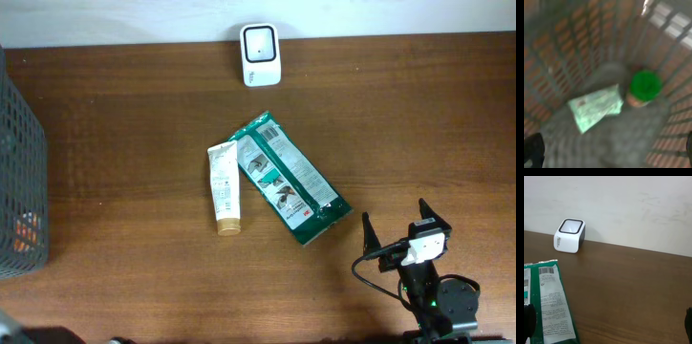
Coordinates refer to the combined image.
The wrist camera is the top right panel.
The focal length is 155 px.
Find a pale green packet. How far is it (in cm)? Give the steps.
Pixel: (596, 106)
Edge pixels: (573, 117), (621, 98)
Apparent span = √((621 − 573)² + (117 − 98)²) = 52 px
Physical span ≈ 12.2 cm
Depth = focal length × physical span / apparent span = 155 × 12.2 / 52 = 36.4 cm
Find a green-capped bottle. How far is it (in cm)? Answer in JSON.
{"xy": [645, 85], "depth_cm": 35.7}
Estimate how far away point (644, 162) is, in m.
0.34
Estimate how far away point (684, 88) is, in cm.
34.9
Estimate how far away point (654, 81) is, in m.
0.36
